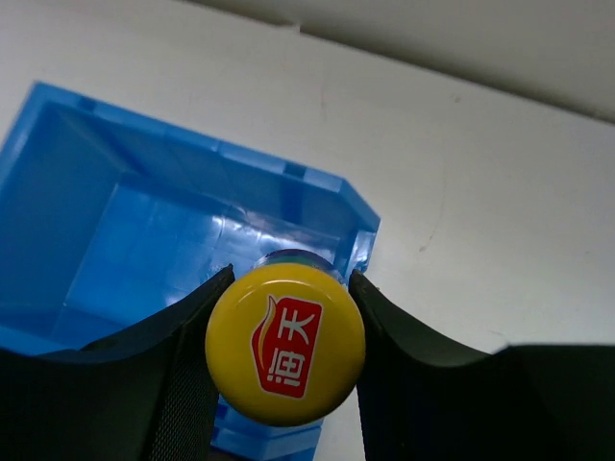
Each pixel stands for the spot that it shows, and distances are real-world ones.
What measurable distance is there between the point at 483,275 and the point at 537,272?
0.169 feet

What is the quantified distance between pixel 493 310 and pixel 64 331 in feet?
1.19

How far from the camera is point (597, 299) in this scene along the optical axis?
338 mm

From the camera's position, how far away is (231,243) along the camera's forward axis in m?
0.33

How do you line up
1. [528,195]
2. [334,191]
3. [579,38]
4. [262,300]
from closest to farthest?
[262,300] < [334,191] < [579,38] < [528,195]

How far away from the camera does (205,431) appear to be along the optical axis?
105mm

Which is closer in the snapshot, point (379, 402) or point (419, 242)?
point (379, 402)

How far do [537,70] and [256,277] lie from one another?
0.38 metres

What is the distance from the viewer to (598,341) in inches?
13.02

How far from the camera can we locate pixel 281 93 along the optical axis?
0.36 meters

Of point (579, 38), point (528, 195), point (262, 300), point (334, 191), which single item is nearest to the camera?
point (262, 300)

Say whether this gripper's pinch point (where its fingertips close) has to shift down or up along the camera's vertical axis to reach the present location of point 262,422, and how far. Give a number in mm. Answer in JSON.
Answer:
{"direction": "down", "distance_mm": 26}

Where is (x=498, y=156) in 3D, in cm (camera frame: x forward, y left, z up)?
(36.1, -18.4, 7.8)

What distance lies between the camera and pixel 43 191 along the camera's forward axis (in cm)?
24.9

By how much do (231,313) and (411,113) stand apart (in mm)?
333

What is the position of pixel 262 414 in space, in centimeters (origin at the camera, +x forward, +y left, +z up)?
(8.3, 1.0, -4.0)

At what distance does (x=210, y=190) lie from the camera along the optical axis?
1.013 feet

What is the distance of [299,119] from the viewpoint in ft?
1.17

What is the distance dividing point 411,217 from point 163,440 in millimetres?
301

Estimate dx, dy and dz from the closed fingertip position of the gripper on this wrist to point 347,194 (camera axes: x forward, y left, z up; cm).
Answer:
(8.3, -3.1, 4.2)

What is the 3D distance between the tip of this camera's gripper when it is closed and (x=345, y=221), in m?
0.13

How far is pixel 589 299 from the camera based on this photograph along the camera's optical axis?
1.109 feet

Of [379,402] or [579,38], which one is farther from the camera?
[579,38]

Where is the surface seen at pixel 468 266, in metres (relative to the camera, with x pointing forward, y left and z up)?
(0.338, -0.145, -0.027)

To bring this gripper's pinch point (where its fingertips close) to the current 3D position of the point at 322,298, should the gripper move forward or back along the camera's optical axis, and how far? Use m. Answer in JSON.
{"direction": "back", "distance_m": 0.064}

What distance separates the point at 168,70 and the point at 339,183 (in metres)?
0.24

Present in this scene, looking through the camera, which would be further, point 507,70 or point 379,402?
point 507,70
